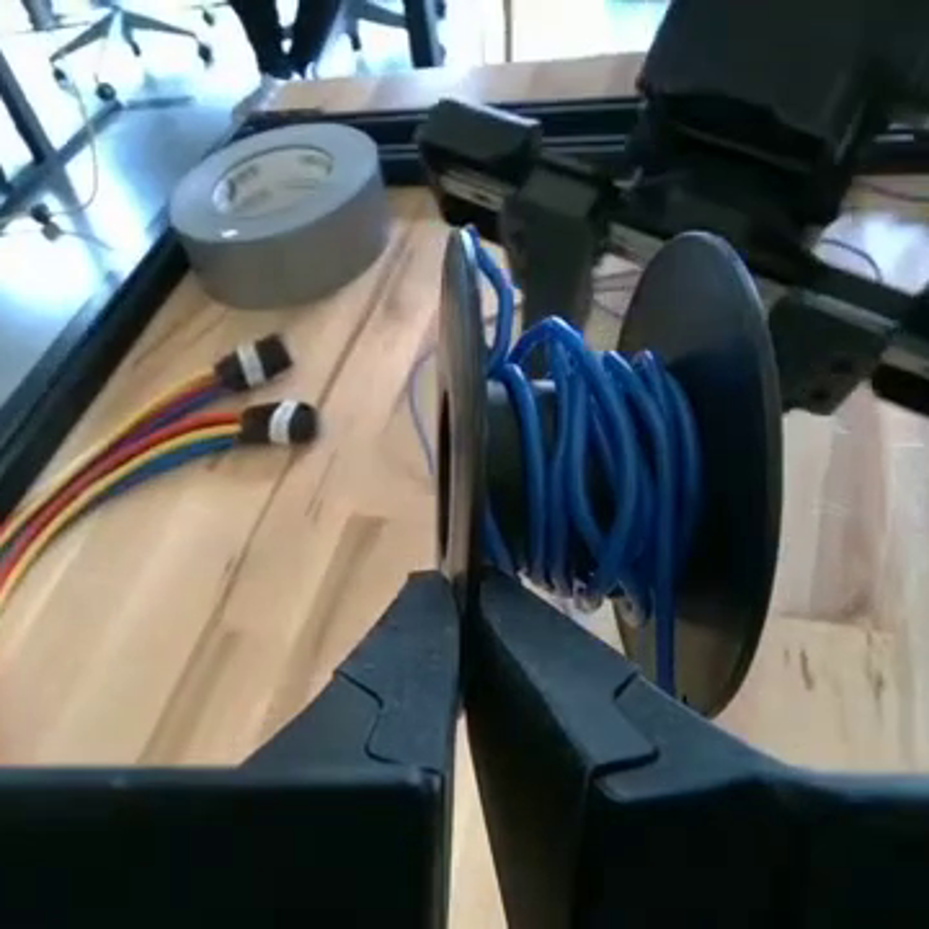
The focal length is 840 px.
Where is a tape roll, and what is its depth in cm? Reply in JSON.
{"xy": [279, 205], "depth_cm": 52.4}
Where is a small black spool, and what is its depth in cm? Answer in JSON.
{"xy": [698, 308], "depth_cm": 12.4}
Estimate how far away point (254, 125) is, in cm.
67.9
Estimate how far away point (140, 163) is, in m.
2.75
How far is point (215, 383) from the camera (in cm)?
46.5
